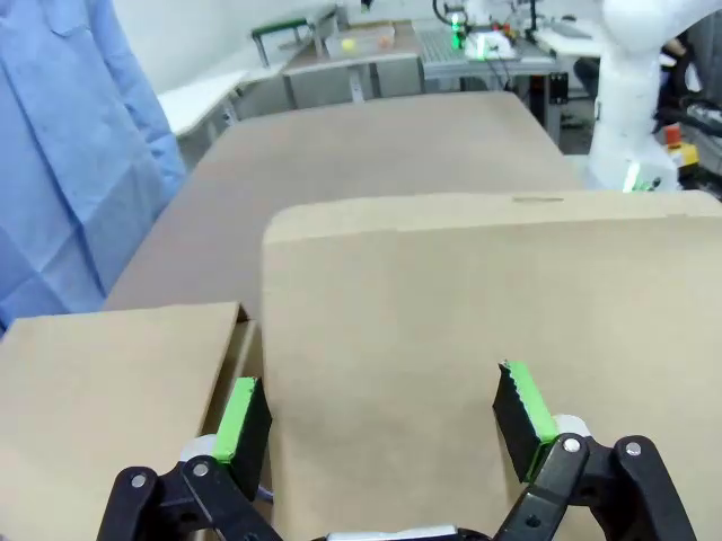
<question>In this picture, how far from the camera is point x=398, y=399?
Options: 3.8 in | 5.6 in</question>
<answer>5.6 in</answer>
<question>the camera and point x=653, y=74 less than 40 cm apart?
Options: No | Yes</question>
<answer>No</answer>
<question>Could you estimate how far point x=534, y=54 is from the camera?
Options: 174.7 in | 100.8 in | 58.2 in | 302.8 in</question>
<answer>58.2 in</answer>
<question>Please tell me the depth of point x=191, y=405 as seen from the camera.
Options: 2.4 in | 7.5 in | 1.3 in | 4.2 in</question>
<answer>7.5 in</answer>
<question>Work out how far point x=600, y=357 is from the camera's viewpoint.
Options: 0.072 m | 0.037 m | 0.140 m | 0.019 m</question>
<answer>0.140 m</answer>
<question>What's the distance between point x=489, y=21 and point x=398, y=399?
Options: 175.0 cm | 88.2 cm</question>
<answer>175.0 cm</answer>
